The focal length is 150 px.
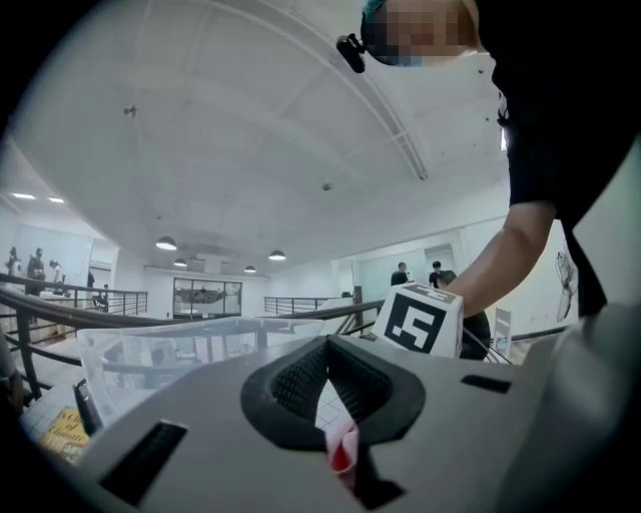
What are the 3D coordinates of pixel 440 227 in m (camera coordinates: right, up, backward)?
(2.358, 0.589, -2.542)

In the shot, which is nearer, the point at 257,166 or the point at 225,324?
the point at 225,324

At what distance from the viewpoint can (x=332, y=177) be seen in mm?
3184

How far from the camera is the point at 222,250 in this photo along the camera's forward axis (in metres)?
5.986

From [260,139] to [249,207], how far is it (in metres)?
2.227

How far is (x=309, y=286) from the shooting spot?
5.666 meters

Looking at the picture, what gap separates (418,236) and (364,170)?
1827 millimetres

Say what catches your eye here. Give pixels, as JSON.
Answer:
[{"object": "cloth", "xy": [342, 454]}, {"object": "basket", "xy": [181, 351]}]

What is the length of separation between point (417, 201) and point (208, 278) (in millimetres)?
8201

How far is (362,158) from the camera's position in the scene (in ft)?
8.645

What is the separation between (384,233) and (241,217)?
415.9 centimetres

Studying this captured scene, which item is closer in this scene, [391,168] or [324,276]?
[391,168]

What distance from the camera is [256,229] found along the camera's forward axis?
16.892 ft

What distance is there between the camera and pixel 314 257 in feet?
16.378

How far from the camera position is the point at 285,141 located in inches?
87.39

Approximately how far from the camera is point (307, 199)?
155.18 inches

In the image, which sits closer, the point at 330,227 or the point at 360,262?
the point at 330,227

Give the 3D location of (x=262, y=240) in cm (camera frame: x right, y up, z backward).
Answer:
(-244.8, 68.2, -600.6)
